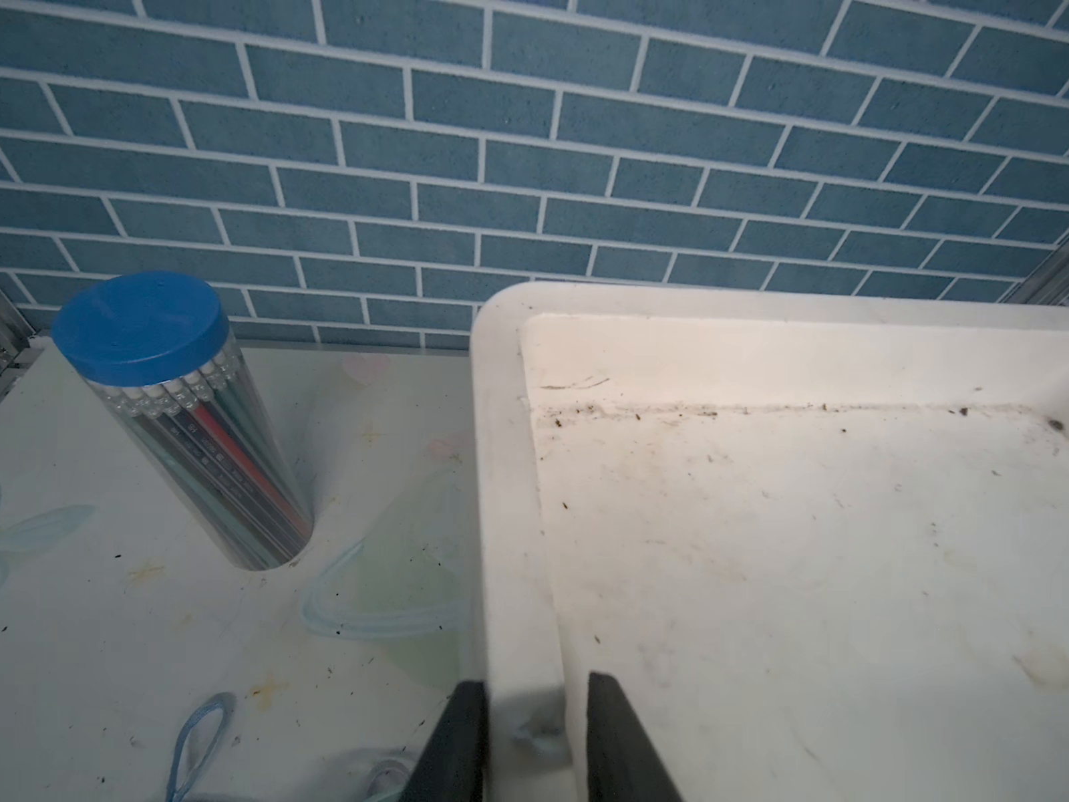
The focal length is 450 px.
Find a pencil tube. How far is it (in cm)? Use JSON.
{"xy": [185, 417], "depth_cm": 23.3}
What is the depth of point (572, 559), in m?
0.122
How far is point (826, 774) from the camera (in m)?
0.100
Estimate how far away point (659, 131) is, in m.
0.397
